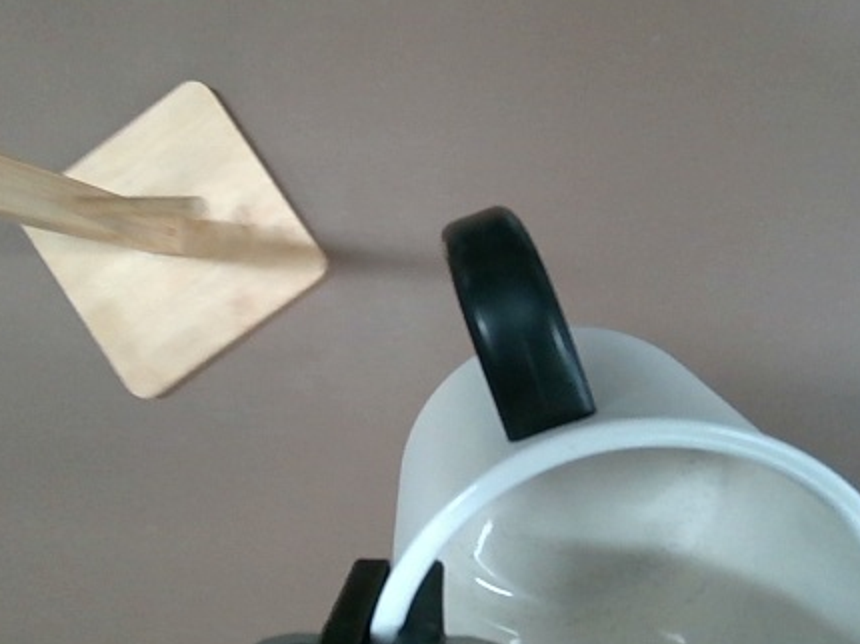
Query: How wide do my fingers need to spread to hold the black handle at <521, 335>? Use centimeters.
Result: 1.6
Query: Along its longest axis, how long is the black handle at <521, 335>? Use centimeters.
Result: 3.9
Query: If I'm looking through this camera, how far away is the black handle at <521, 335>? Use centimeters.
Result: 13.0
